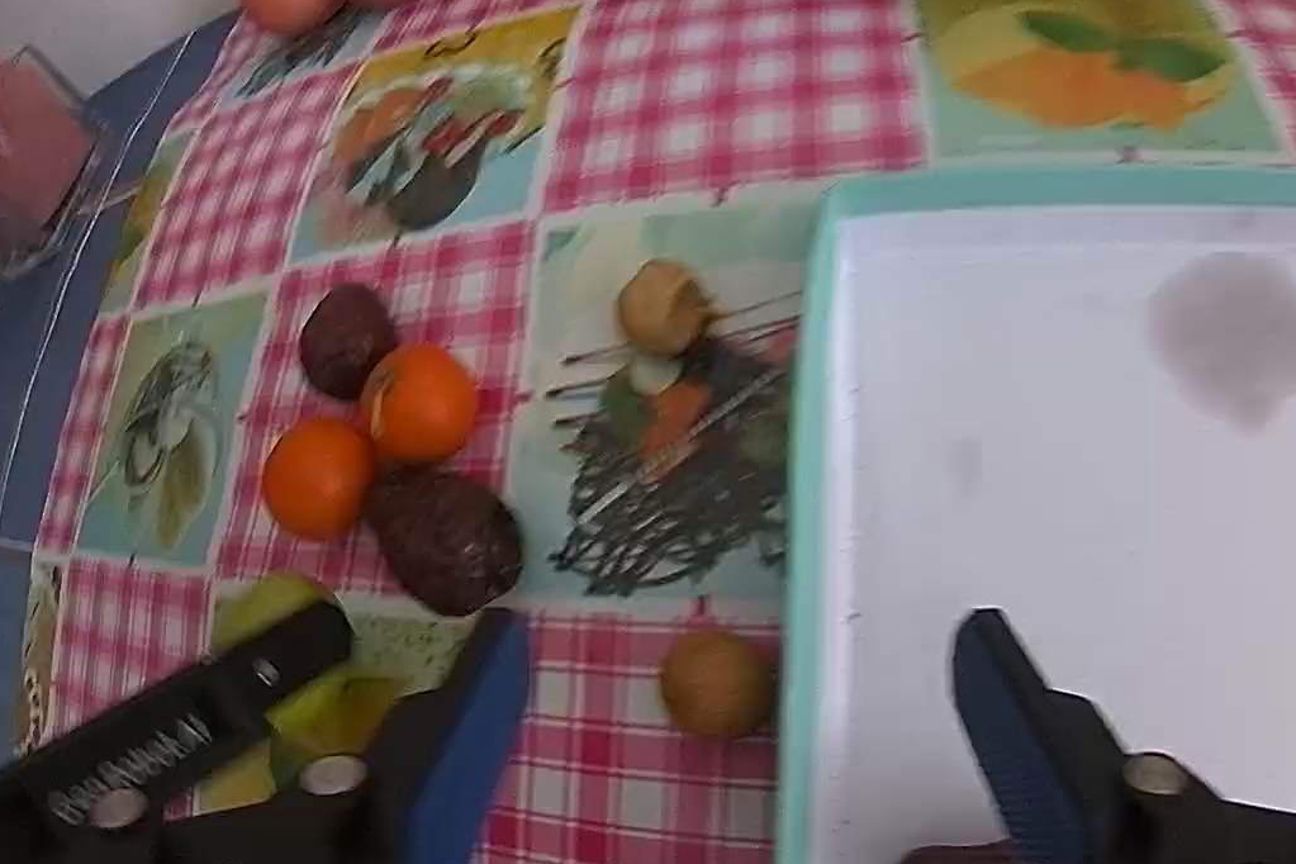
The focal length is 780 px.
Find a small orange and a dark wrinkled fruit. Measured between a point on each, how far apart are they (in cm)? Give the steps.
Small orange: pixel (418, 404), depth ≈ 20.1 cm
Dark wrinkled fruit: pixel (446, 536), depth ≈ 18.0 cm
Difference across the image ≈ 3.6 cm
Depth difference = 20.1 - 18.0 = 2.1 cm
Straight-line distance = √(difference across the image² + depth difference²) = √(3.6² + 2.1²) = 4.2 cm
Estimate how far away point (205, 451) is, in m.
0.254
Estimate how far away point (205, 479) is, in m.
0.249
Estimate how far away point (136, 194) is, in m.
0.350
